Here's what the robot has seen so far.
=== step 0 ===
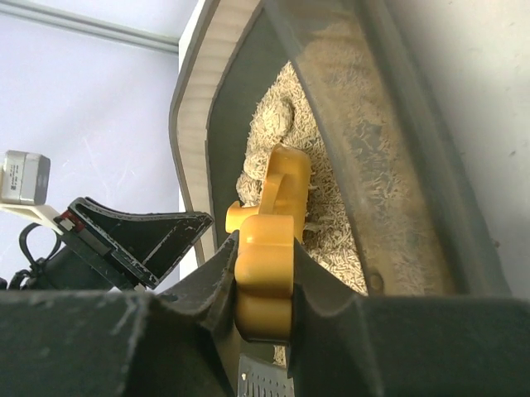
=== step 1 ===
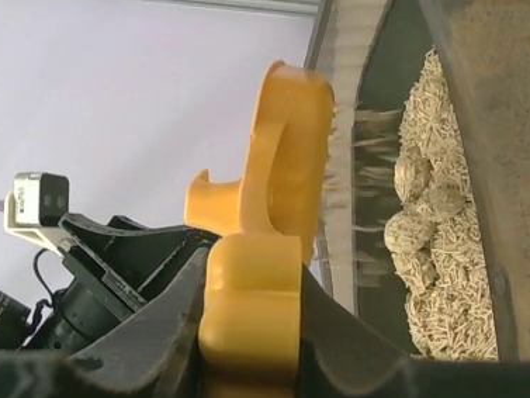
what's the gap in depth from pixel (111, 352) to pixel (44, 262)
About 77.3 centimeters.
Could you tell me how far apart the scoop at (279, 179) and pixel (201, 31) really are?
Approximately 82.0 centimeters.
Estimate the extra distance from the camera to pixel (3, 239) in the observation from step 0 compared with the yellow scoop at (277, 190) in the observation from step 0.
Depth difference is 43.8 centimeters.
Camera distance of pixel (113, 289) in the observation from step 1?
The depth is 36.4 centimeters.
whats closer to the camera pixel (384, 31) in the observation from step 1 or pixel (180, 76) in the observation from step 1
Pixel (384, 31) in the observation from step 1 is closer to the camera.
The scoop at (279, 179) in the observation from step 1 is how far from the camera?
Approximately 19.3 centimeters.
